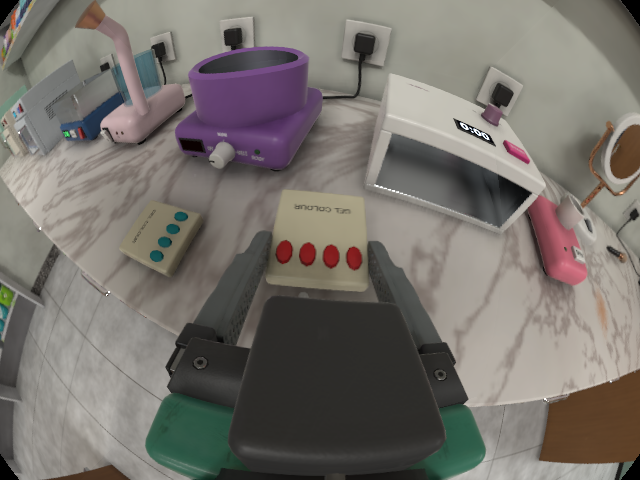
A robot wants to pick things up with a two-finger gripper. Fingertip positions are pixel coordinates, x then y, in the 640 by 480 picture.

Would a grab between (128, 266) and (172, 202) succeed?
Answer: Yes

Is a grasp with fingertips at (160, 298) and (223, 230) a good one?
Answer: No

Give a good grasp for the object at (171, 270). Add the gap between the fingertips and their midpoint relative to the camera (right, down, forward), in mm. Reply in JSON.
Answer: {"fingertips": [[141, 273], [180, 205]], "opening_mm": 87, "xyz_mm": [-166, -3, 202]}

